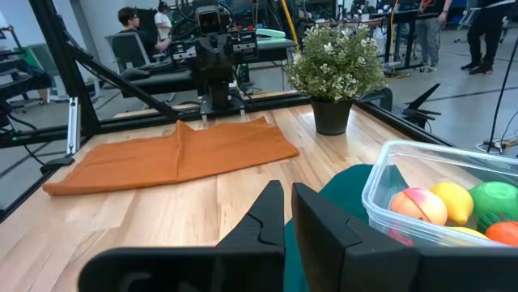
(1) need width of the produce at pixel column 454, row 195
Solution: Looks like 0.047 metres.
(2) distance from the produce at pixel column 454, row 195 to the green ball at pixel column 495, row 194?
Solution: Looks like 0.041 metres.
